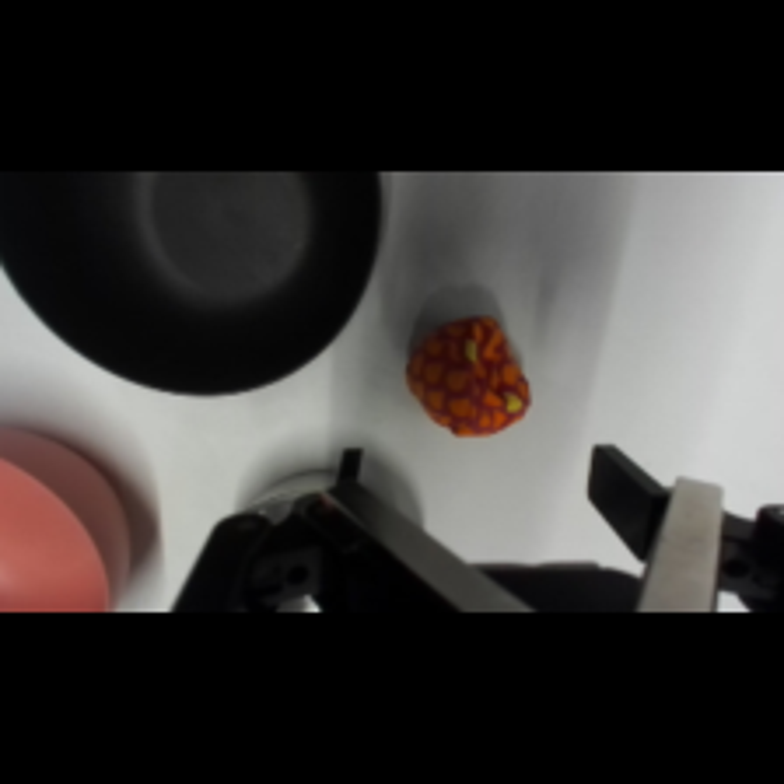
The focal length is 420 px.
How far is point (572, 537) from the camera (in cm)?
29.5
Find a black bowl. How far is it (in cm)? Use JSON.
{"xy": [169, 281], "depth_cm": 24.0}
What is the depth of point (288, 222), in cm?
23.5
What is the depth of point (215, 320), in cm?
24.2
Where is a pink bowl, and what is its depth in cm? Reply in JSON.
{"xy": [92, 502], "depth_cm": 24.2}
